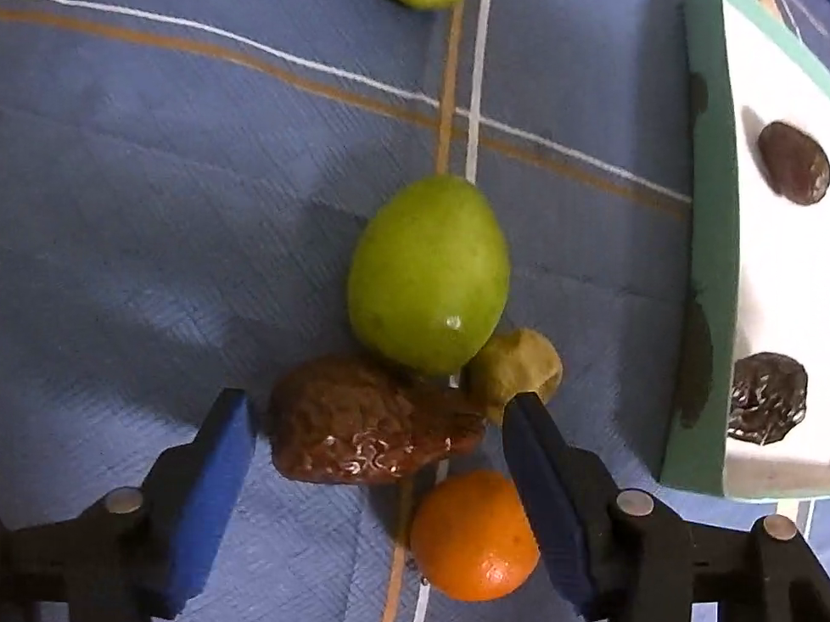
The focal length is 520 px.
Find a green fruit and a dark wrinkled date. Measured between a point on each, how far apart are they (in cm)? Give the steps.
Green fruit: pixel (431, 259), depth ≈ 11.6 cm
Dark wrinkled date: pixel (346, 420), depth ≈ 10.4 cm
Difference in the image plane ≈ 3.8 cm
Depth difference = 11.6 − 10.4 = 1.2 cm
Straight-line distance = √(difference in the image plane² + depth difference²) = √(3.8² + 1.2²) = 4.0 cm
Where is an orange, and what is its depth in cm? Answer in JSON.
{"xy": [473, 542], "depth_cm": 11.1}
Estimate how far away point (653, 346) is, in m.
0.168
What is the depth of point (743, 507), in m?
0.172
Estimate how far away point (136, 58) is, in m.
0.134
